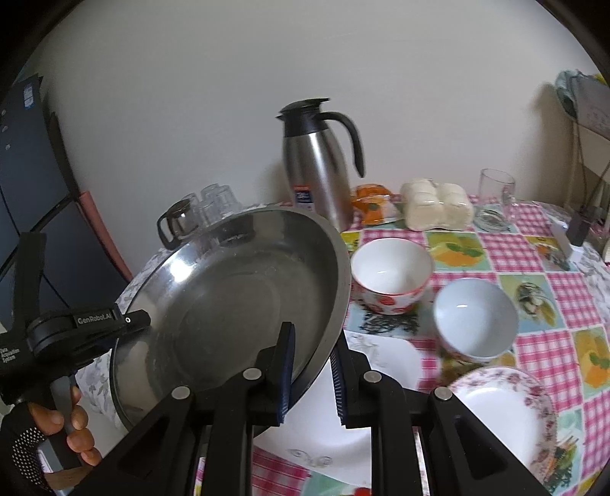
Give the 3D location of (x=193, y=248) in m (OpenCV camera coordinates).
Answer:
(-0.125, -0.022, 0.231)

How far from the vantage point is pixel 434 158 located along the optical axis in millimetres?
485

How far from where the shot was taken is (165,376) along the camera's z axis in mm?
160

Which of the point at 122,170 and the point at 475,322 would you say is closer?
the point at 475,322

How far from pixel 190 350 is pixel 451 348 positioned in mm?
246

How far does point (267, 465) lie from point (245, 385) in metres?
0.204

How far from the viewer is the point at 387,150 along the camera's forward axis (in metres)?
0.510

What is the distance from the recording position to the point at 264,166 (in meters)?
0.625

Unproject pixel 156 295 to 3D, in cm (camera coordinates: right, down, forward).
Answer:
(-16.2, 2.8, 21.0)

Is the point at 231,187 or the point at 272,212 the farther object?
the point at 231,187

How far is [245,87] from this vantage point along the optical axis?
0.475m

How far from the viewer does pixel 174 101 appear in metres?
0.520

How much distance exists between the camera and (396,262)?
0.342m

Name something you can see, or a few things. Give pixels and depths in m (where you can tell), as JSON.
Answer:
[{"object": "floral plate", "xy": [507, 416]}, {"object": "white square plate", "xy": [343, 431]}, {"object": "red-flowered bowl", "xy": [393, 275], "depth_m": 0.350}, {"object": "steel thermos jug", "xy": [317, 164], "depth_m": 0.393}, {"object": "glass mug", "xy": [496, 187]}, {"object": "white bowl", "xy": [475, 319], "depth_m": 0.240}]

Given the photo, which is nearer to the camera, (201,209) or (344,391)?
(344,391)

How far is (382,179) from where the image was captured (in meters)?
0.563

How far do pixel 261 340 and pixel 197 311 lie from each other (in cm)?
8.1

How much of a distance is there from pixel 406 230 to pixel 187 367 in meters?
0.427
